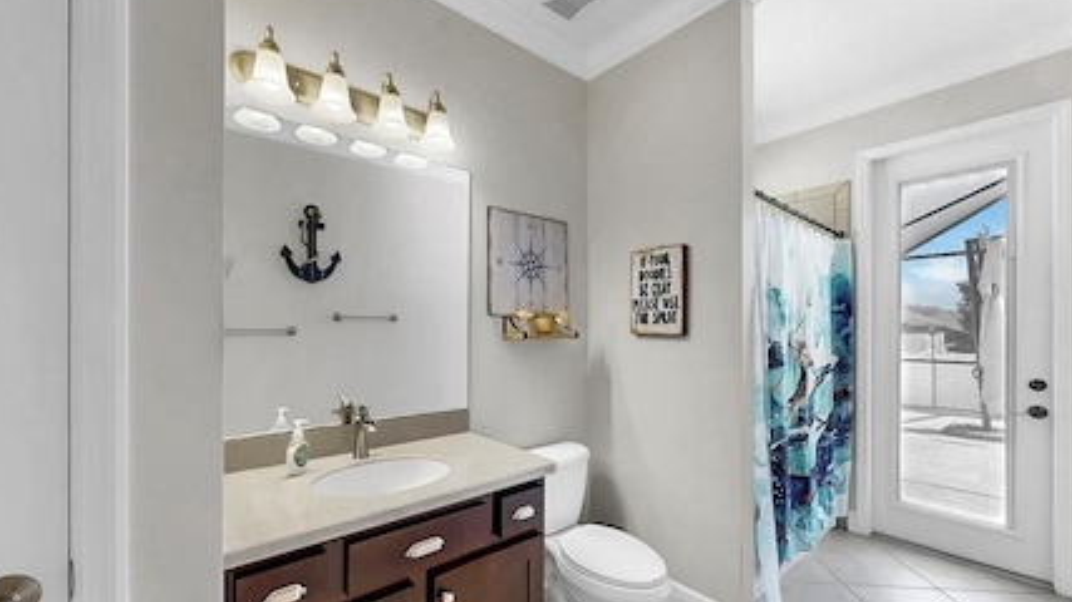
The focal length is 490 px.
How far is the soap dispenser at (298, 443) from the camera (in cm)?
147.5
